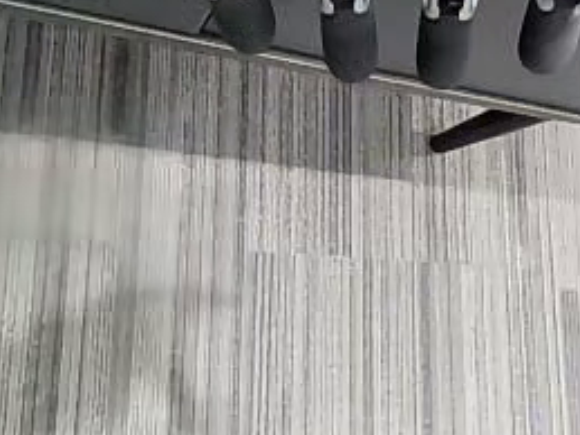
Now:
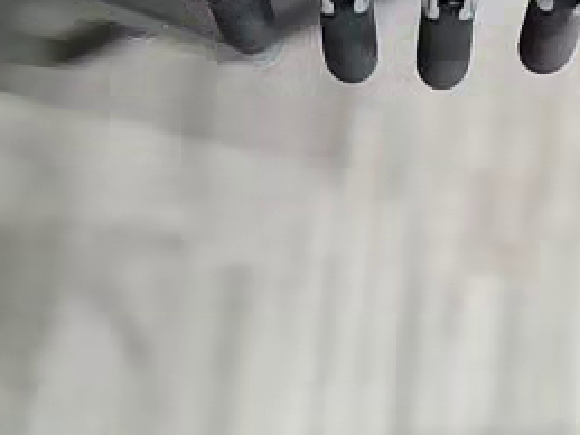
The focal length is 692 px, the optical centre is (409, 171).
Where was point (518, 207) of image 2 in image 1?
out of view
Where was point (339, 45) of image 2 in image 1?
on the gripper
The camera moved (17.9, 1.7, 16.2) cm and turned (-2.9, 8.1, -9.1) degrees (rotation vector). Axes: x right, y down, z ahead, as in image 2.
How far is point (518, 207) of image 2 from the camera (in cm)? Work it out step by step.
Match in image 1: out of view, so can't triangulate
Estimated depth ≈ 95.7 cm
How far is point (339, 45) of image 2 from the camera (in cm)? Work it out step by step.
Match in image 1: it moves with the camera, so can't triangulate
Estimated depth ≈ 16.6 cm
